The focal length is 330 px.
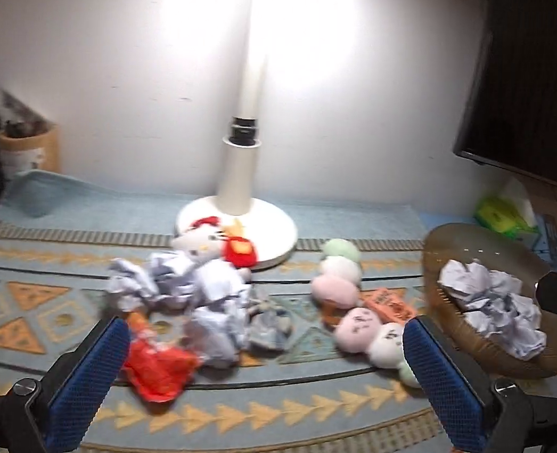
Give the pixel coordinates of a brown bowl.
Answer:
(550, 362)

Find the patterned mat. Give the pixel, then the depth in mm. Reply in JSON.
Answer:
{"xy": [214, 421], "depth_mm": 212}

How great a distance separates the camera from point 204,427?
206 mm

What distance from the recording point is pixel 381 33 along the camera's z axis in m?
0.401

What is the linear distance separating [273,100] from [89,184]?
0.292 metres

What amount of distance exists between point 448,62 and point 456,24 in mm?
71

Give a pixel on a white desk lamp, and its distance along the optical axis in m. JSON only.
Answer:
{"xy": [246, 186], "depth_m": 0.418}

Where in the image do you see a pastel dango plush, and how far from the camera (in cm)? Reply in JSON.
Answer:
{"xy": [358, 332], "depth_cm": 28.2}

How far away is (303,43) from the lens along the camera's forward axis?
396 mm

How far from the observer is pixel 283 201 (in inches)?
20.38

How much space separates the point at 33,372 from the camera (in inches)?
7.75

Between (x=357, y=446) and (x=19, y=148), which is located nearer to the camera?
(x=357, y=446)

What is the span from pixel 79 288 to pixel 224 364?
174 millimetres

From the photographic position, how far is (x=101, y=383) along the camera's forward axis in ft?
0.263

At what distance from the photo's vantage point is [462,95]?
0.477 meters

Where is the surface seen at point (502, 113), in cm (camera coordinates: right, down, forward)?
(34.2, -16.9, 39.1)

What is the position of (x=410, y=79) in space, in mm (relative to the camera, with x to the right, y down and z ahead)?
(211, -230, 450)

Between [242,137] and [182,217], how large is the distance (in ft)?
0.413

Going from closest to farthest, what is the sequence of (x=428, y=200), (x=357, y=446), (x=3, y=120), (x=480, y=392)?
(x=480, y=392) < (x=357, y=446) < (x=3, y=120) < (x=428, y=200)

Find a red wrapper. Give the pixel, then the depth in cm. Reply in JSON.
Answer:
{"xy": [158, 368], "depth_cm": 21.9}

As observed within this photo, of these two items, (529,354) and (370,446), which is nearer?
(370,446)

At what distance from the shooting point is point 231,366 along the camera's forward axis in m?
0.260

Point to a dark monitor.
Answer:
[556,59]
